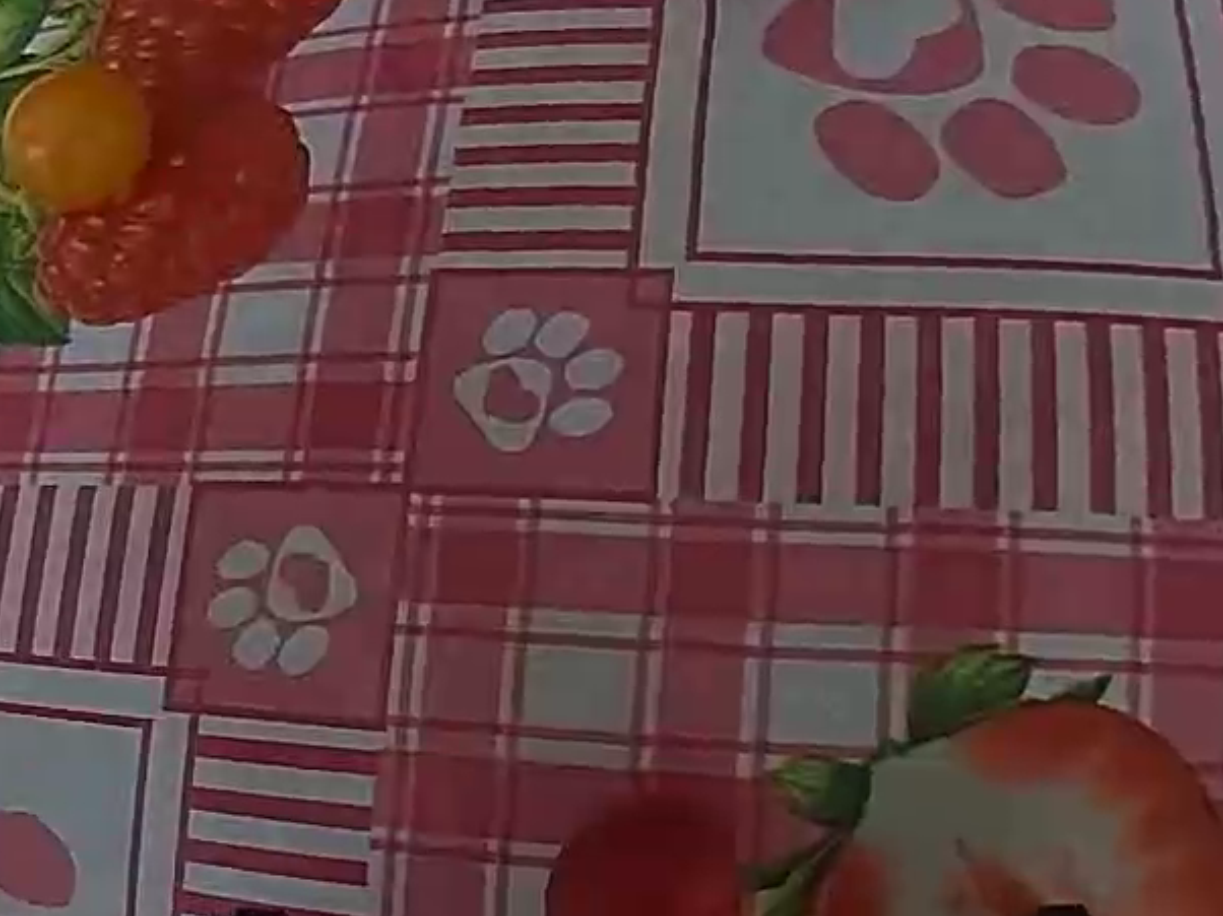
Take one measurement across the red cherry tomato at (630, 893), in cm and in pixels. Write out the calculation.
Real size ≈ 2.0 cm
Opposite edges: (544, 901), (746, 884)
Size in the image = √((746 − 544)² + (901 − 884)²) = 203 px
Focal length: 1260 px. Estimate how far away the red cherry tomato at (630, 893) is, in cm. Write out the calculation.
Depth = focal length × real size / size in the image = 1260 × 2.0 / 203 = 12.4 cm
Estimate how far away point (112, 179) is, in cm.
15.6
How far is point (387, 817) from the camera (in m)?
0.139
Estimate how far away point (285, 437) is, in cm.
14.9
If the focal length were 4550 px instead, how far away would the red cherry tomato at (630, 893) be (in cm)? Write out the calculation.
Depth = focal length × real size / size in the image = 4550 × 2.0 / 203 = 44.8 cm
